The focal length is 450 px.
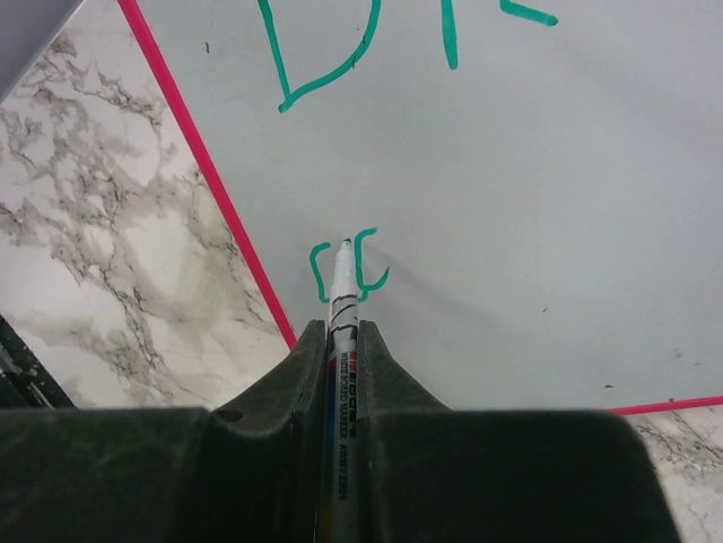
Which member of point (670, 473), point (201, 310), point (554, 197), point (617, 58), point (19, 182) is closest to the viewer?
point (617, 58)

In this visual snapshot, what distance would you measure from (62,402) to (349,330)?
35.2 centimetres

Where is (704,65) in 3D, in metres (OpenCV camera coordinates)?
(0.117, -0.072, 0.150)

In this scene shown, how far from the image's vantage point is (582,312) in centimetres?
21.2

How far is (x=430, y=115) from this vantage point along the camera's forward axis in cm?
16.5

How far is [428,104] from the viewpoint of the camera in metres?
0.163

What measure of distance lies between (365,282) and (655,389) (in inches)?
6.64

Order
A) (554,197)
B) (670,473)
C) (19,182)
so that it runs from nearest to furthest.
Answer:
(554,197)
(670,473)
(19,182)

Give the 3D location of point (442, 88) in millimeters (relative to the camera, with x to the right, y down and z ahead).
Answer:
(28, -67, 160)

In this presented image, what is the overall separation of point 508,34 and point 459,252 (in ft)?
0.286

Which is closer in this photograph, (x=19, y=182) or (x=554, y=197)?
(x=554, y=197)

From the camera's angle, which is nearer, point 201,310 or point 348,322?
point 348,322

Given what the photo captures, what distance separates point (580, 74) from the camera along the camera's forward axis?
154 mm

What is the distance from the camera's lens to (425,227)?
192mm

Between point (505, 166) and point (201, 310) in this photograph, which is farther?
point (201, 310)

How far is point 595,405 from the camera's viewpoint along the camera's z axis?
0.805 feet

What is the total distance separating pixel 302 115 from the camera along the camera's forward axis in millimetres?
168

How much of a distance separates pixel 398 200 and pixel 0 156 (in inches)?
18.25

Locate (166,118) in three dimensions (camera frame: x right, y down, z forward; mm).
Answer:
(-179, -141, 398)

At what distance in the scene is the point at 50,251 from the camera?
399 millimetres

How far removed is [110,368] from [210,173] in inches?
10.11

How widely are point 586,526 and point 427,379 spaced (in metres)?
0.215

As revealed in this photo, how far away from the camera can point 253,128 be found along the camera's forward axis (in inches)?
6.77
